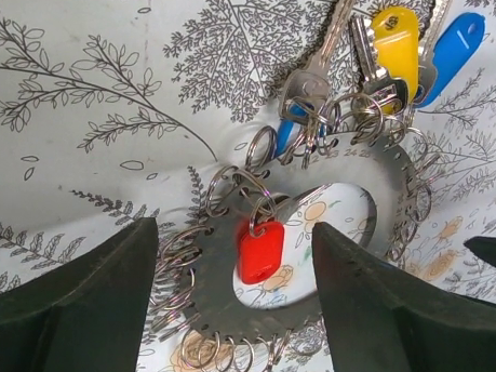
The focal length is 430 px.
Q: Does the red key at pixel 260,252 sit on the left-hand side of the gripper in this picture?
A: No
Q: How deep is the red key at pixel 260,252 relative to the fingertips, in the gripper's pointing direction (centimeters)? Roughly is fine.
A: 2 cm
